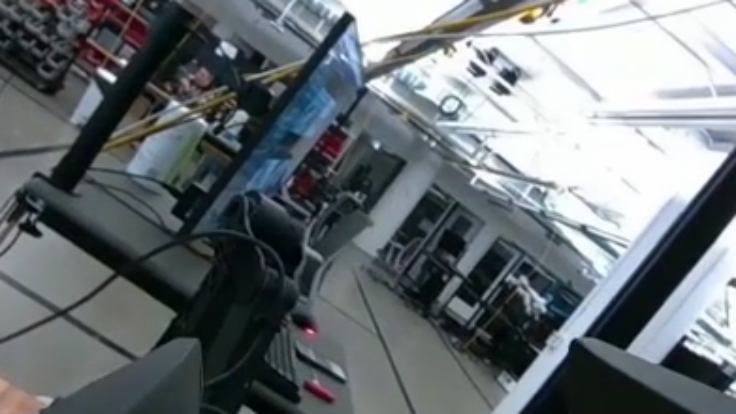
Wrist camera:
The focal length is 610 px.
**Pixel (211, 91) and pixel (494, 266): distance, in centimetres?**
475.3

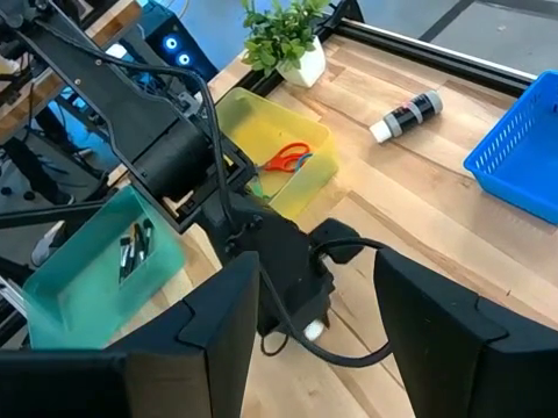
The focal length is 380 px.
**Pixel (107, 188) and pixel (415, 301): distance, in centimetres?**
81.7

